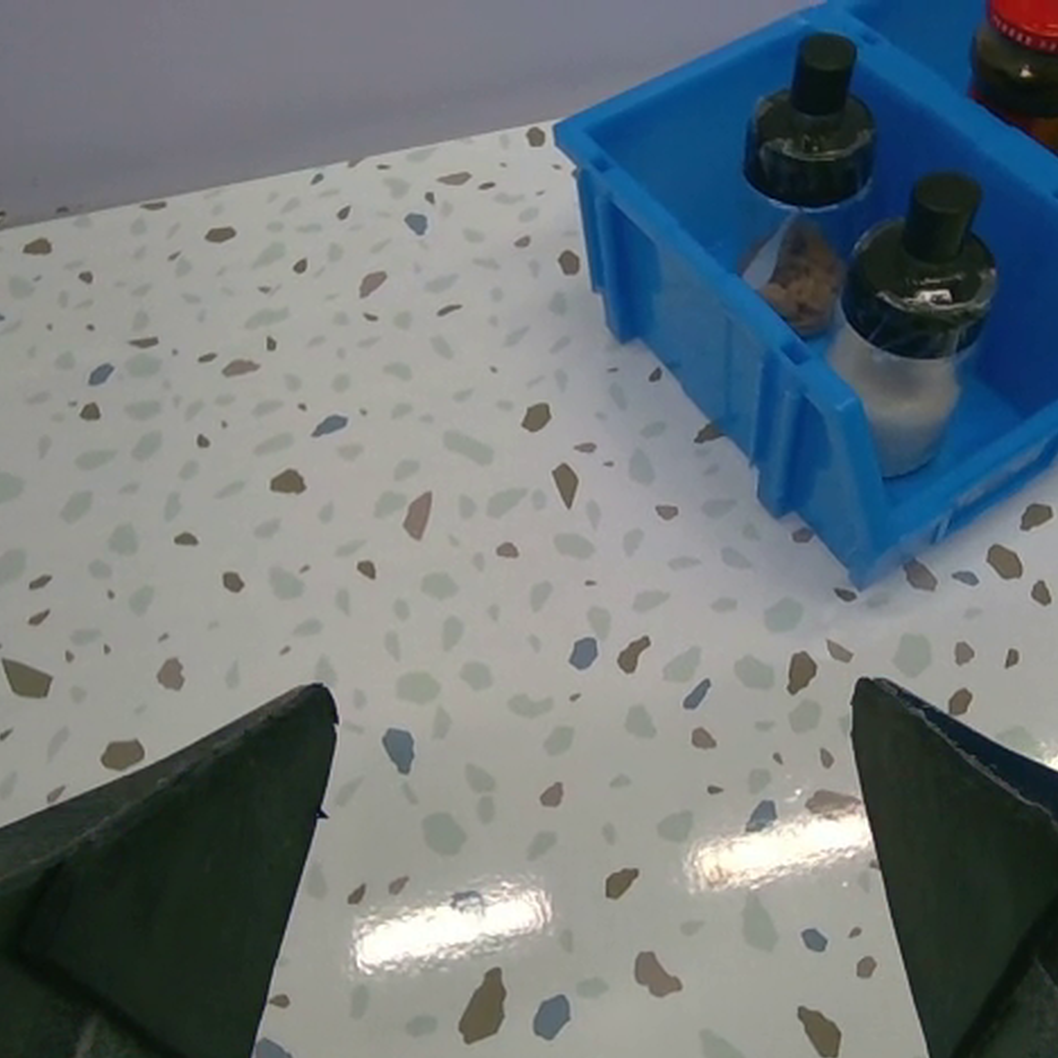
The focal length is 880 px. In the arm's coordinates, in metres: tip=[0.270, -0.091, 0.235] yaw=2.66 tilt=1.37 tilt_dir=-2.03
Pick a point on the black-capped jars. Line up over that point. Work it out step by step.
Black-capped jars: pixel (900, 317)
Going straight down, the gripper lands at: (656, 902)
Offset right in the image ≈ 0.101 m
Offset up in the image ≈ 0.194 m
Image right, in the arm's axes = (cos(yaw), sin(yaw)) = (cos(2.66), sin(2.66)) = (-0.886, 0.463)
Image up, in the arm's axes = (-sin(yaw), cos(yaw)) = (-0.463, -0.886)
Move = offset right × image right + offset up × image up = 0.101 × (-0.886, 0.463) + 0.194 × (-0.463, -0.886) = (-0.179, -0.125) m
Goal = tip + move = (0.270, -0.091) + (-0.179, -0.125) = (0.091, -0.216) m
Length of the move = √((-0.179)² + (-0.125)²) = 0.218 m
Lined up already (within 0.02 m)? 0.218 ≥ 0.02, so no
